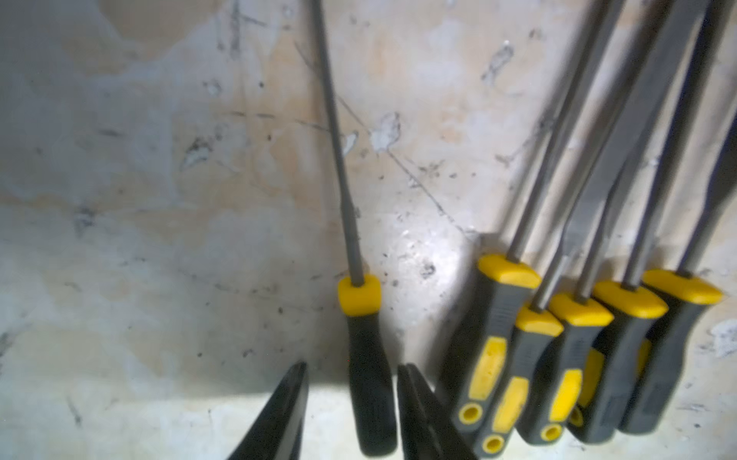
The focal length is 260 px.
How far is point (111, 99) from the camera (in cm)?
6.2
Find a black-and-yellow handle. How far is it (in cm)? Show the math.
Location: (559, 374)
Endpoints: (524, 439), (584, 304)
Apparent span = sqrt((584 - 524)^2 + (439 - 304)^2) = 148 px
Real span: about 5.2 cm
Depth = focal length * real span / apparent span = 260 * 5.2 / 148 = 9.1 cm
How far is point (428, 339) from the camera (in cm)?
9.4
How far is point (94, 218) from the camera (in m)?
0.07
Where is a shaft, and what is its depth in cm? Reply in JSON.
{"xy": [346, 203], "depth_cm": 7.5}
